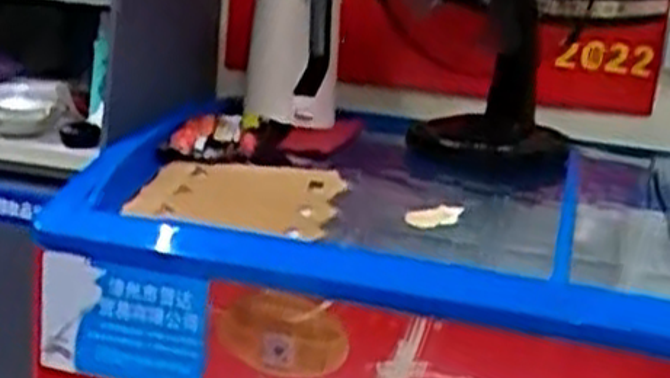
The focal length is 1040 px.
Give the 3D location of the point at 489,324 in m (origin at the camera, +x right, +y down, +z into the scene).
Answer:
(0.168, 0.148, 1.143)

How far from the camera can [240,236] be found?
47.37 inches

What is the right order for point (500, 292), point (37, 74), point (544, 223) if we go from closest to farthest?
point (500, 292), point (544, 223), point (37, 74)

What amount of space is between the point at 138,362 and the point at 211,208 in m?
0.21

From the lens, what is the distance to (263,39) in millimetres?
1618

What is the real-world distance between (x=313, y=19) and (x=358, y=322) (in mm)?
552

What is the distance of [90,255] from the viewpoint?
4.030 feet

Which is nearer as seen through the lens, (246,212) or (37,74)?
(246,212)

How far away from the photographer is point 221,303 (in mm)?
1186

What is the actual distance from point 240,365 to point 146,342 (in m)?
0.12

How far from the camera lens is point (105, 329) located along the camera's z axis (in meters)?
1.25

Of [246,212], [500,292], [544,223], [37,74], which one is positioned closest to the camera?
[500,292]

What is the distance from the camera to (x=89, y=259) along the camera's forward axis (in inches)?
48.12

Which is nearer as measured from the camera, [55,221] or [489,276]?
[489,276]

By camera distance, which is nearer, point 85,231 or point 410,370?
point 410,370

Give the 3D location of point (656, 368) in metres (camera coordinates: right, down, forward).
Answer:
(0.333, 0.187, 1.099)

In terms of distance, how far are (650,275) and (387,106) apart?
508 mm

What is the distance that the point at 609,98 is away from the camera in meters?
1.77

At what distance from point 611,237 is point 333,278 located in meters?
0.66

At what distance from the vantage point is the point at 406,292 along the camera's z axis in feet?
3.79

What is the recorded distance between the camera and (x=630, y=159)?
1610mm

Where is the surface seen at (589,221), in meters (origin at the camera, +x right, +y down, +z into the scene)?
(0.388, 0.050, 1.618)

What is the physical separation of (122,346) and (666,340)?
62.3 centimetres
